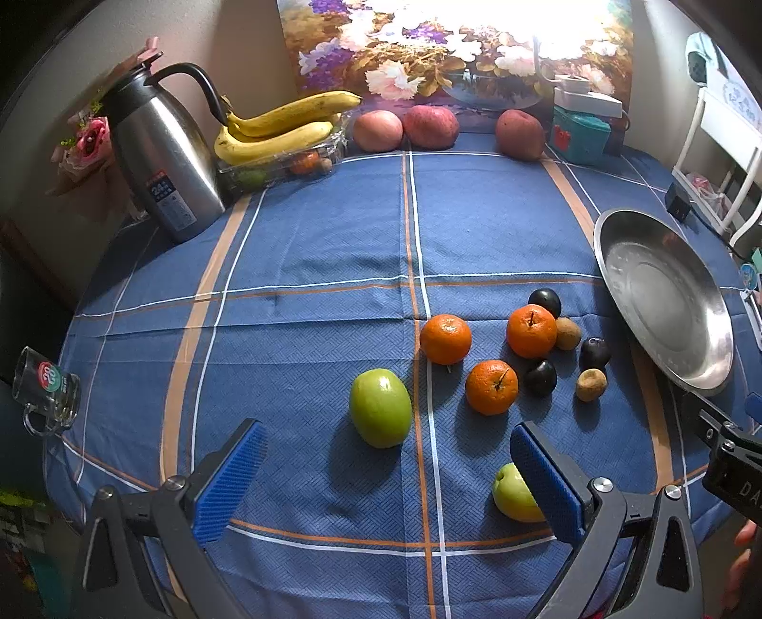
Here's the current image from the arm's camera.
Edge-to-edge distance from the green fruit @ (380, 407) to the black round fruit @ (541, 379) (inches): 3.3 inches
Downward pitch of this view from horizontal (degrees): 57°
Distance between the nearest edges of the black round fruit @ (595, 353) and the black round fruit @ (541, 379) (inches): 1.4 inches
